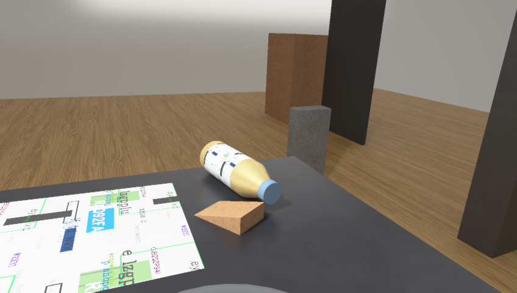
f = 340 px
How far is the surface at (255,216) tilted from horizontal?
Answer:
90 degrees.
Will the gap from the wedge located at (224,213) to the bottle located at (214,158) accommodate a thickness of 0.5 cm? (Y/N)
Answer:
Y.
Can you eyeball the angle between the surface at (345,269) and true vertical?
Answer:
90 degrees.
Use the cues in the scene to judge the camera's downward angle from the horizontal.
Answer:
18 degrees.
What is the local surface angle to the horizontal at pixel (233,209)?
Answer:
17 degrees.
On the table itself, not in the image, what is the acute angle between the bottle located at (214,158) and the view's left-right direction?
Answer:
55 degrees.
